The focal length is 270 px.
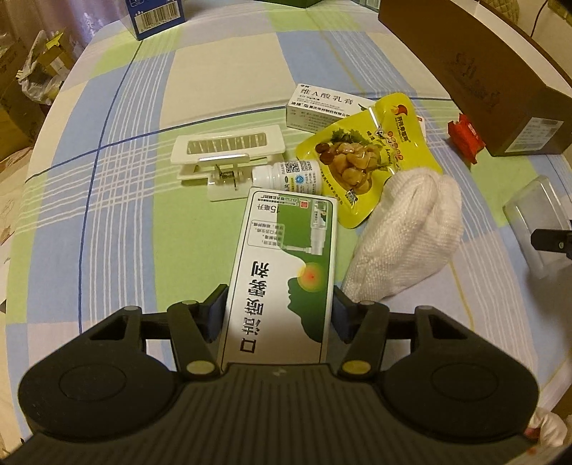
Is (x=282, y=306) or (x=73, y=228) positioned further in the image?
(x=73, y=228)

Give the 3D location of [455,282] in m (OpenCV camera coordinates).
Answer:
(0.135, 0.042, 0.170)

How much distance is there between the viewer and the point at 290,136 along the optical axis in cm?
22.8

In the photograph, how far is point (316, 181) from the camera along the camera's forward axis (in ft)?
0.583

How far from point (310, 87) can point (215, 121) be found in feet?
0.311

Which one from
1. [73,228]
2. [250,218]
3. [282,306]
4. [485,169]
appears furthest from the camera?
[485,169]

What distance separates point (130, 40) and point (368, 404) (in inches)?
21.18

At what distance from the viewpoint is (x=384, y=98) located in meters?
0.191

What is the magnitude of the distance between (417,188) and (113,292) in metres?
0.209

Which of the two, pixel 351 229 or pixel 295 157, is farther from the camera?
pixel 295 157

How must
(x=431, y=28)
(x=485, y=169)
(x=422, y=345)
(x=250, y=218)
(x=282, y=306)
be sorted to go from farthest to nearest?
(x=431, y=28) > (x=485, y=169) > (x=250, y=218) > (x=282, y=306) > (x=422, y=345)

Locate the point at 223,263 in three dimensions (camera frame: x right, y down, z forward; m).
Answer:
(-0.039, 0.024, 0.179)

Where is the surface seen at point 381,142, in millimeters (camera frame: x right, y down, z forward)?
(77, -65, 186)

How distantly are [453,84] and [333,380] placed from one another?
365 mm

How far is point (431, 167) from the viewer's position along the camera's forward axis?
0.188 meters

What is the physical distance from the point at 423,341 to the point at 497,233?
0.201 m

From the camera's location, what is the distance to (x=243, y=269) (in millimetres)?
140

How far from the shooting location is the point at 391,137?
0.197 meters

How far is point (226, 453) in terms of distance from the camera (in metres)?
0.035

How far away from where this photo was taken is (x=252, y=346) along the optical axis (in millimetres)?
123

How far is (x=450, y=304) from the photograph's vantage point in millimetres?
163

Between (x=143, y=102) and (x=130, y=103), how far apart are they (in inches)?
0.80

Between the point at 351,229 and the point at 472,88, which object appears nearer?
the point at 351,229
